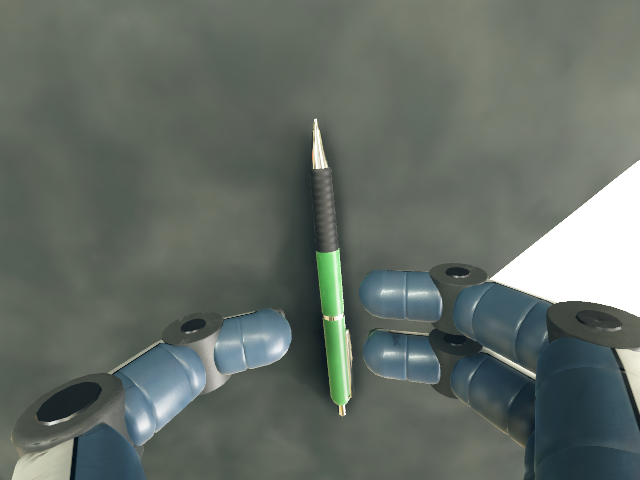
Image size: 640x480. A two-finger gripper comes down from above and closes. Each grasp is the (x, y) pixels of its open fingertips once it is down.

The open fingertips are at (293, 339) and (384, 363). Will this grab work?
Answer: Yes

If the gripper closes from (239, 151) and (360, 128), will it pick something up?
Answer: No

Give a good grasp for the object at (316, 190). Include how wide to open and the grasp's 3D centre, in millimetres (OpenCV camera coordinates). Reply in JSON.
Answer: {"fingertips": [[283, 304], [377, 267]], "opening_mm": 46, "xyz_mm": [4, 21, 145]}

